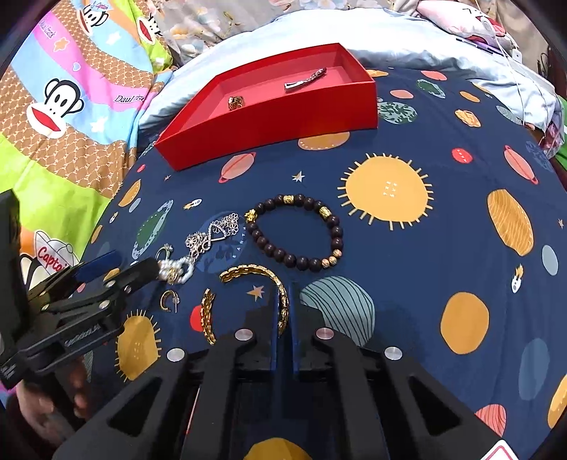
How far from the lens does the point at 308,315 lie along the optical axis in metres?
0.093

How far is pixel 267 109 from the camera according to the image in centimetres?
17.2

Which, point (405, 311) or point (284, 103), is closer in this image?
point (405, 311)

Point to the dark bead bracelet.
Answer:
(296, 232)

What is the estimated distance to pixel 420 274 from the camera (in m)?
0.108

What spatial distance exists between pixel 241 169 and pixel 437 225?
0.566ft

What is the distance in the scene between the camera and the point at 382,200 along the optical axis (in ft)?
0.455

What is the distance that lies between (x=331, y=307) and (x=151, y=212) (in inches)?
8.77

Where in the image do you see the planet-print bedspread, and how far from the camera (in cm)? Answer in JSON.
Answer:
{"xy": [390, 248], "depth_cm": 12.2}

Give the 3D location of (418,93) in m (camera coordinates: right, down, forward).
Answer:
(0.174, -0.189, 0.199)

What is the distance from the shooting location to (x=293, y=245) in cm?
14.3

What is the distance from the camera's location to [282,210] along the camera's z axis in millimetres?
161

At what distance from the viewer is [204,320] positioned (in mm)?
132

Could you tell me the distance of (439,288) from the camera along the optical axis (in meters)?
0.100

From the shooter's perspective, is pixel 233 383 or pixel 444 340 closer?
pixel 233 383

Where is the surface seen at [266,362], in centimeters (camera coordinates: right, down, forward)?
(-0.6, 4.3, 6.7)

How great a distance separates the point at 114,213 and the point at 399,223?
36.7 cm

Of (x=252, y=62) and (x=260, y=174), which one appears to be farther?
(x=252, y=62)

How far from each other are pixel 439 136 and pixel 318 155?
123mm

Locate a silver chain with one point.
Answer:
(213, 235)

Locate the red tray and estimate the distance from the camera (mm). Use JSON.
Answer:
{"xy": [284, 117], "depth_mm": 178}

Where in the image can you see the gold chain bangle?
[248, 270]
